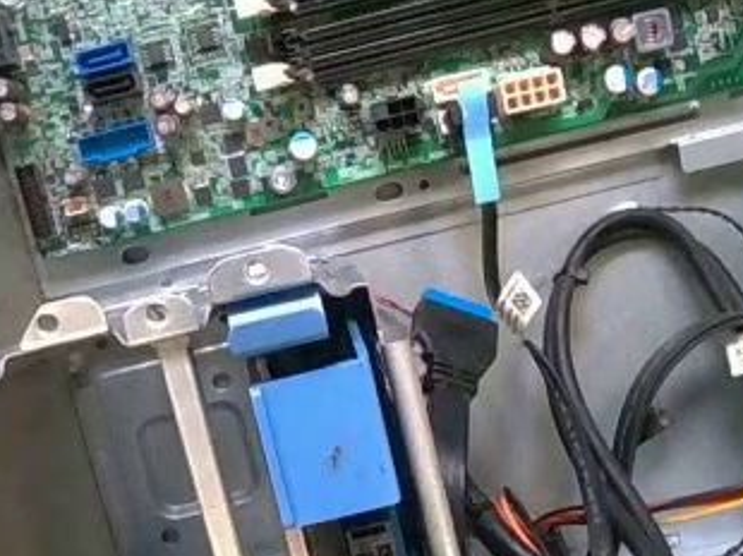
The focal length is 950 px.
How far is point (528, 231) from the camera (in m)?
0.31
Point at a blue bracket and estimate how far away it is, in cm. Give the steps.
Location: (322, 427)
Opposite edges: (308, 371), (344, 515)
Span in pixels = √((344 - 308)² + (515 - 371)²) = 148 px
Actual span ≈ 2.6 cm
Distance = focal length × actual span / span in pixels = 950 × 2.6 / 148 = 16.7 cm
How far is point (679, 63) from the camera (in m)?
0.29
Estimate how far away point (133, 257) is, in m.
0.31
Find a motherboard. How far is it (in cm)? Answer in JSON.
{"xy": [248, 3], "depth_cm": 27.1}
